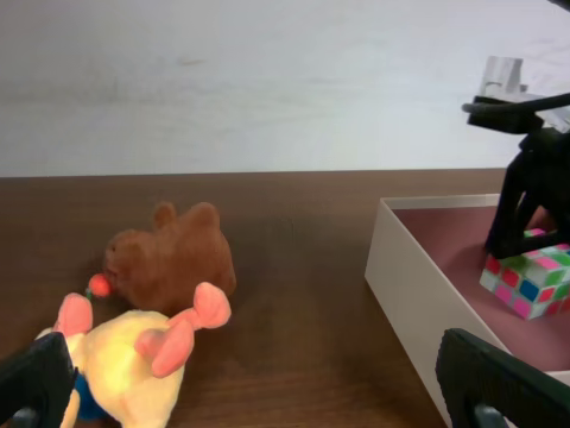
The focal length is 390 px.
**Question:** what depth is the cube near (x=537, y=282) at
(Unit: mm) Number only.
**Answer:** 348

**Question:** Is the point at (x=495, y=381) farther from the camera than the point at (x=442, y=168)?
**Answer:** No.

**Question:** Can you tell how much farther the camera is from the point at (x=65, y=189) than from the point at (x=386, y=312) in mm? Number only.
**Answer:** 183

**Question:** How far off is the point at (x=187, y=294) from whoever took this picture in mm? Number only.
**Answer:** 318

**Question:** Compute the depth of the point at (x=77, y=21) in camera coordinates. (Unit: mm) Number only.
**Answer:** 485

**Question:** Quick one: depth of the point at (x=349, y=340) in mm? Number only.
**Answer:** 329

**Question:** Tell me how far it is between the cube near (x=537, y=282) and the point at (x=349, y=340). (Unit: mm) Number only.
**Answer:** 173

